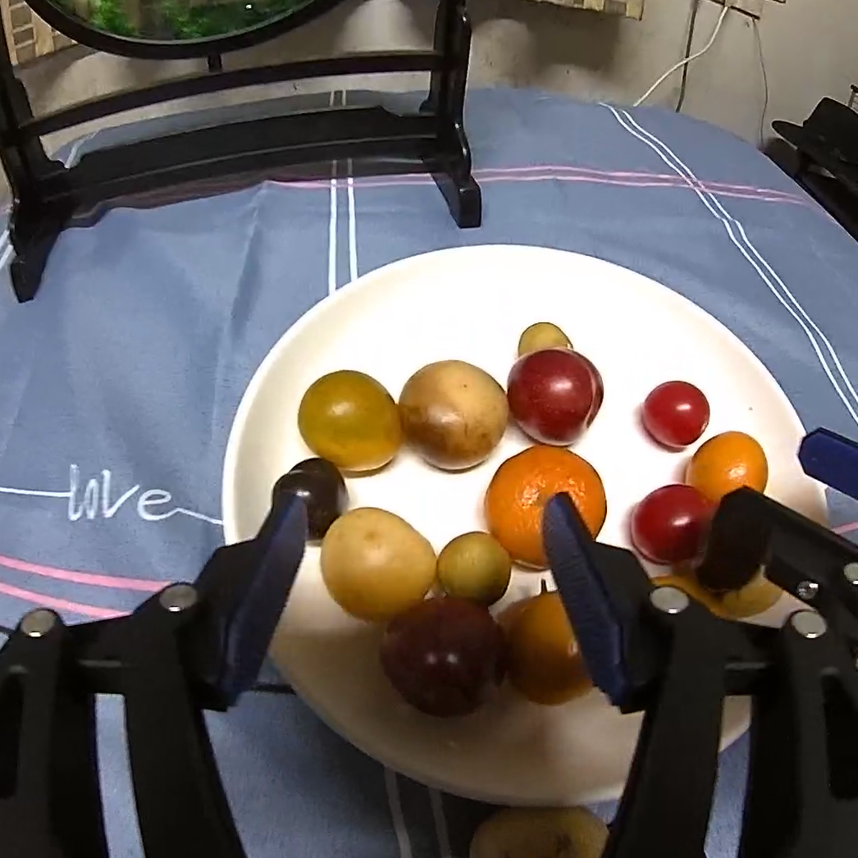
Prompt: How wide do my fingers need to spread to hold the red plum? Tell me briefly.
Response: Looks like 0.040 m.

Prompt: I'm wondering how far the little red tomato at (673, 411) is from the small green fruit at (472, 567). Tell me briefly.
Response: It's about 0.117 m.

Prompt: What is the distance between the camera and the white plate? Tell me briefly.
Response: Roughly 0.253 m from the viewpoint.

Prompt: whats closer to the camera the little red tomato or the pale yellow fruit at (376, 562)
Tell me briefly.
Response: The pale yellow fruit, by the look of it.

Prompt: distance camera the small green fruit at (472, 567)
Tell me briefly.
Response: It's roughly 0.156 m from the lens.

